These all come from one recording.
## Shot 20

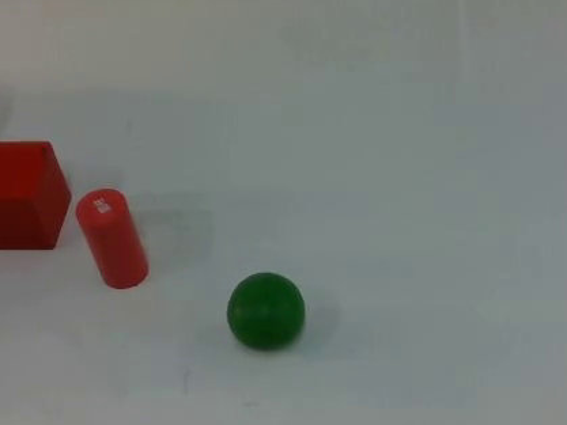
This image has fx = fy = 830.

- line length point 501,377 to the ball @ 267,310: 132 mm
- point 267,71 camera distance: 649 mm
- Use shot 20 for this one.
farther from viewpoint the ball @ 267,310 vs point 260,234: Point 260,234
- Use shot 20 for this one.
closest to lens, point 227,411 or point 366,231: Point 227,411
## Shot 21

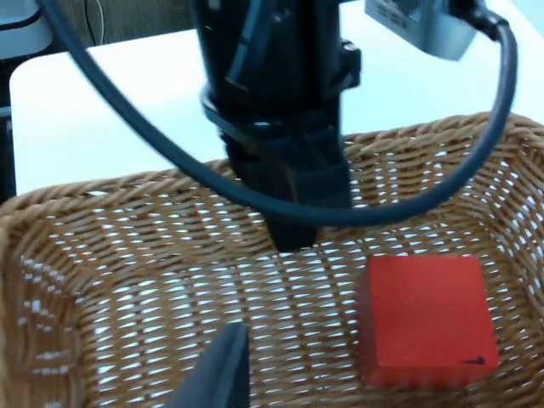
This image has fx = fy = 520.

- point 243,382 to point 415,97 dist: 594 mm
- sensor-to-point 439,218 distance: 452 mm
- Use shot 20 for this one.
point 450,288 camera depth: 487 mm
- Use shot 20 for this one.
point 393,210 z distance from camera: 536 mm
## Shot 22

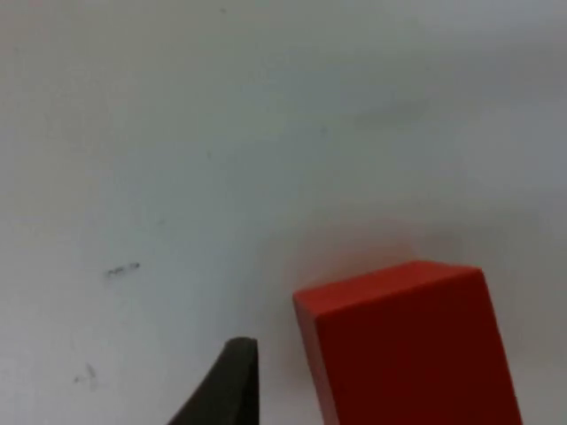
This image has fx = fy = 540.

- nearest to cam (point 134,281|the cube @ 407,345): The cube @ 407,345
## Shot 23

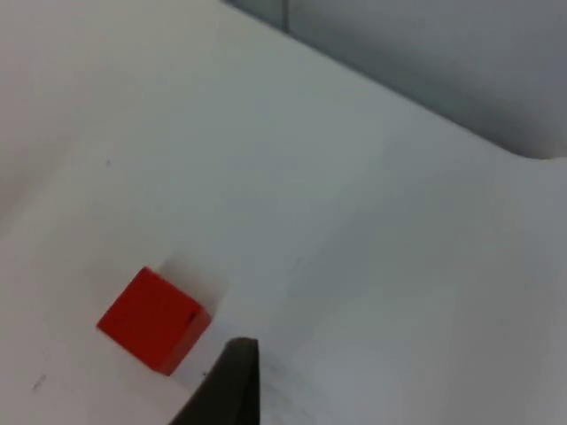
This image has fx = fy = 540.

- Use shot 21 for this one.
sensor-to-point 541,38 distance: 700 mm
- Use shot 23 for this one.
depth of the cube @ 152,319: 338 mm
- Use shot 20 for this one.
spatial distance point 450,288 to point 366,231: 69 mm
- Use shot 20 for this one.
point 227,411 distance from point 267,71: 301 mm
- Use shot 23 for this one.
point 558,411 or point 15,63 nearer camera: Point 558,411
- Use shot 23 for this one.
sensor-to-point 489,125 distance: 479 mm
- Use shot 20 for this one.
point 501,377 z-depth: 440 mm
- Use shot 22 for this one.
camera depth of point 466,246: 202 mm
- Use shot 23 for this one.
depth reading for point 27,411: 363 mm
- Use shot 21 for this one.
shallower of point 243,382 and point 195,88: Point 243,382
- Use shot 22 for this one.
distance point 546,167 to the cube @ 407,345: 103 mm
